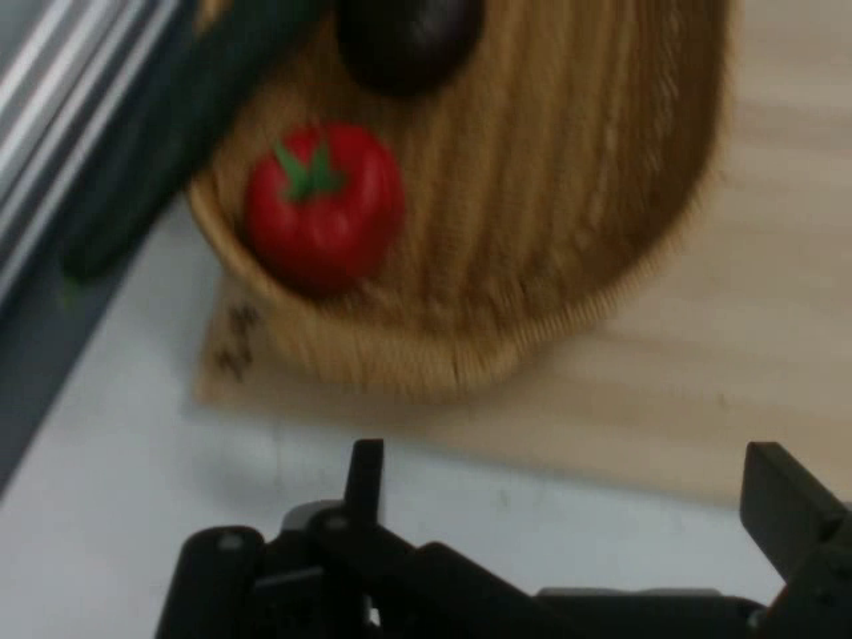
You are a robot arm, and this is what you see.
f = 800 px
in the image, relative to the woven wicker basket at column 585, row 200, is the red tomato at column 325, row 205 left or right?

left

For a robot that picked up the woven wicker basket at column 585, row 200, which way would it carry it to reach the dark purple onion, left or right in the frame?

left

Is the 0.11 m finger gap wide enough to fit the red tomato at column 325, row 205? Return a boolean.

true

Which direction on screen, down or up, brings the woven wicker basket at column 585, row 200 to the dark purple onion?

up

